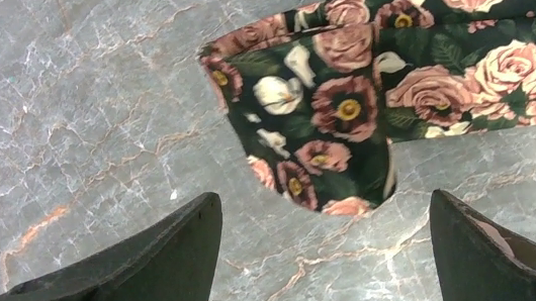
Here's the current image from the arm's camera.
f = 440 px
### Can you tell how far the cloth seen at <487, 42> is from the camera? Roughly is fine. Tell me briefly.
I'd estimate 7 in.

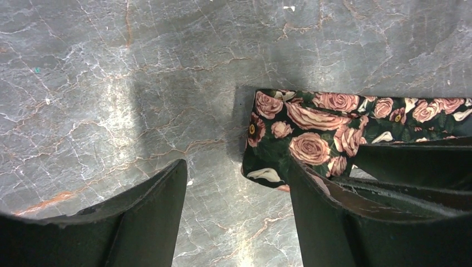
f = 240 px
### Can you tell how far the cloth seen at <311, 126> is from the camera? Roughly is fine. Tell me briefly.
I'd estimate 6 in.

